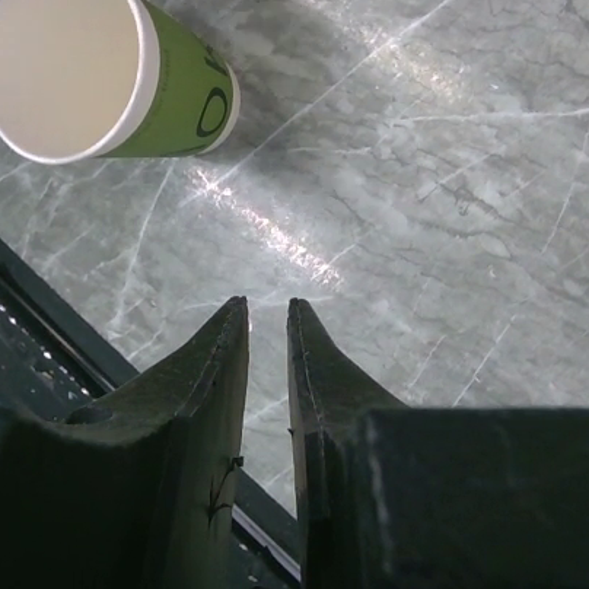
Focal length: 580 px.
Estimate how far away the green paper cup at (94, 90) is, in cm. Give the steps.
True size ≈ 8.2 cm
Endpoints: (38, 161), (159, 8)
Apparent size = √((159 − 38)² + (161 − 8)²) = 195 px
Depth = focal length × true size / apparent size = 580 × 8.2 / 195 = 24.4 cm
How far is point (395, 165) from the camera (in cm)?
29.2
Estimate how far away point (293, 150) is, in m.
0.314
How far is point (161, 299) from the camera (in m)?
0.352
